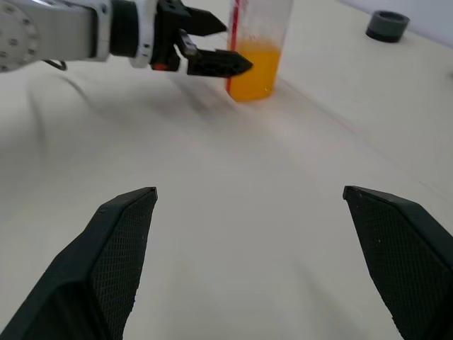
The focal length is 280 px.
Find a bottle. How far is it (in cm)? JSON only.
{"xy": [256, 49], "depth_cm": 30.4}
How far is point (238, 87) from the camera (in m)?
0.329
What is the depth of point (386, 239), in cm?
7.8
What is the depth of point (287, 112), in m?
0.328
